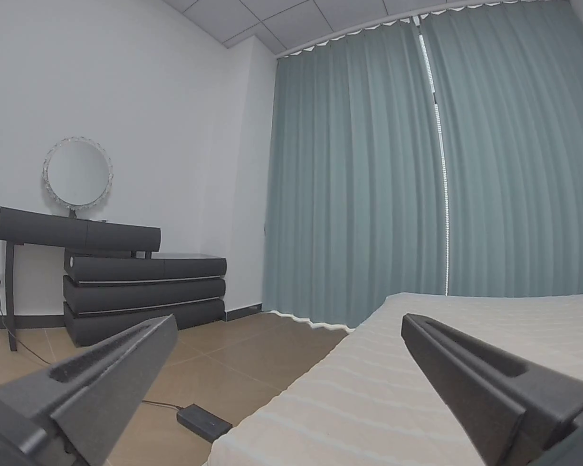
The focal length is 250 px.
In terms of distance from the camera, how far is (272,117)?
8.135ft

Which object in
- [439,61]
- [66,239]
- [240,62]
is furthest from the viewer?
[240,62]

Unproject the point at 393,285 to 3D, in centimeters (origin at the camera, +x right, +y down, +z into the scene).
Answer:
(76.5, 40.8, 179.2)

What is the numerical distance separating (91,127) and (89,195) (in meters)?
0.490

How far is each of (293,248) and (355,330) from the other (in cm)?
144.7

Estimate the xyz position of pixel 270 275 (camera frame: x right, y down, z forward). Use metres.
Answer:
(-0.199, 0.410, 2.367)

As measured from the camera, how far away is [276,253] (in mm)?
2347

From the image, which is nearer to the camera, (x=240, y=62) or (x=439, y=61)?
(x=439, y=61)

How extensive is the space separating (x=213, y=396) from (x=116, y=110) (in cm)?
197.4

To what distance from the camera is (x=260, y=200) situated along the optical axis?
236.7cm

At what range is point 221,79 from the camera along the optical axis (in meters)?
2.298

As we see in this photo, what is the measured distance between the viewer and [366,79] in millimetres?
1962

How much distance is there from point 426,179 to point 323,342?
4.688 feet

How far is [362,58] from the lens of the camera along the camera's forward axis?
1.980 m

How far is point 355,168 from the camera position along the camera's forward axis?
199.4 centimetres

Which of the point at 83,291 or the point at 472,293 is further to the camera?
the point at 472,293

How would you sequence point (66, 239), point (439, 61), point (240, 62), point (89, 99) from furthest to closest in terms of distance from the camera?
point (240, 62) → point (439, 61) → point (89, 99) → point (66, 239)

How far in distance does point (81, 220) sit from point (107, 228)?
6.38 inches

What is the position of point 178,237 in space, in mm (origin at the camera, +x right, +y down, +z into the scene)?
(-983, 51, 2039)

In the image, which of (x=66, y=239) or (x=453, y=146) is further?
(x=453, y=146)

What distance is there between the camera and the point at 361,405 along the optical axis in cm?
40.9

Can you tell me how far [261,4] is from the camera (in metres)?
1.722

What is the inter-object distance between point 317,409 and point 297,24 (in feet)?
9.592
